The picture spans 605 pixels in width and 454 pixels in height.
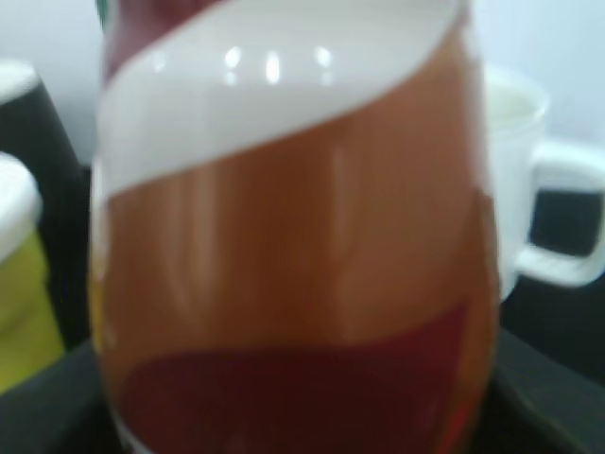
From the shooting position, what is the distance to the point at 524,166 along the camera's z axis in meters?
0.148

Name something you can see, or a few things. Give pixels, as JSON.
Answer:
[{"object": "white mug", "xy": [530, 190]}]

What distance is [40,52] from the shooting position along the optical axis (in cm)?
30.0

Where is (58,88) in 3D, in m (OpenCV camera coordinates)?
(-0.161, -0.080, 0.307)

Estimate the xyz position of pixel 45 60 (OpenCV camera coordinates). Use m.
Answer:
(-0.167, -0.096, 0.301)

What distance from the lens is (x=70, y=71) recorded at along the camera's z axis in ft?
0.984

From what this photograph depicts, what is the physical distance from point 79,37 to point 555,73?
0.905ft

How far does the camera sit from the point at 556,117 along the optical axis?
0.254 m

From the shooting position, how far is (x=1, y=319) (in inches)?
5.39

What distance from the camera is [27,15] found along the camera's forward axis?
0.949 feet

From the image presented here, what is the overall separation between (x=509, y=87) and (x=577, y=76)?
90 mm

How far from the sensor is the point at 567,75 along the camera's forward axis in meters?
0.246

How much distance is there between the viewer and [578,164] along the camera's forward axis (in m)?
0.145

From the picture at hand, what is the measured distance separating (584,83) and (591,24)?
0.097 feet
